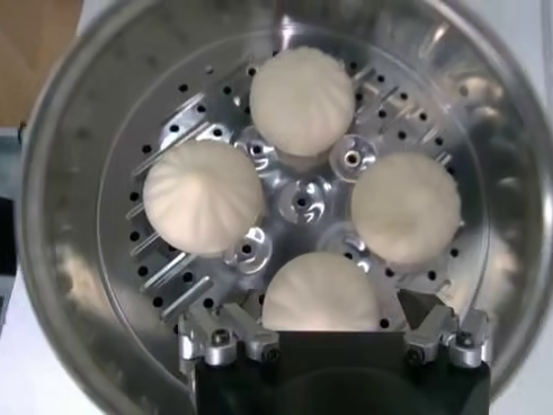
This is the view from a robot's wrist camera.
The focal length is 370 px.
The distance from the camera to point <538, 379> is 37.2 centimeters.
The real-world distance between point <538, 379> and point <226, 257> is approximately 37.0 centimeters.
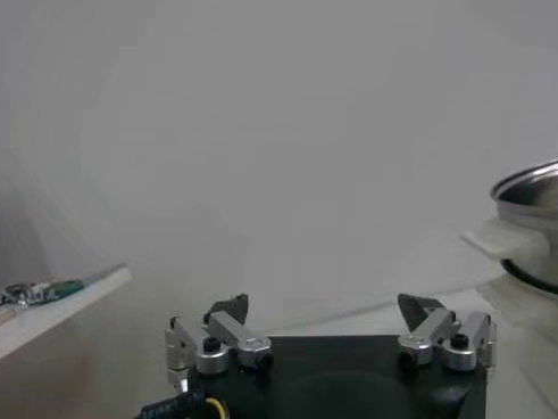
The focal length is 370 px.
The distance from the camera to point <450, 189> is 63.5 centimeters.
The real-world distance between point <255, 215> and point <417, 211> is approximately 29.4 centimeters.
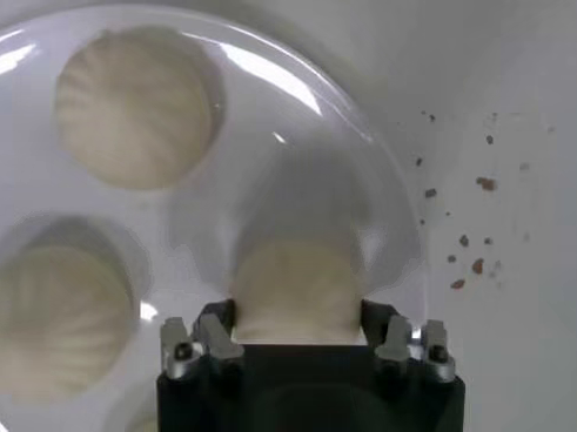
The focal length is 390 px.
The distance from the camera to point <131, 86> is 19.5 centimeters.
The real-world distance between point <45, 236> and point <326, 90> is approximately 18.4 centimeters.
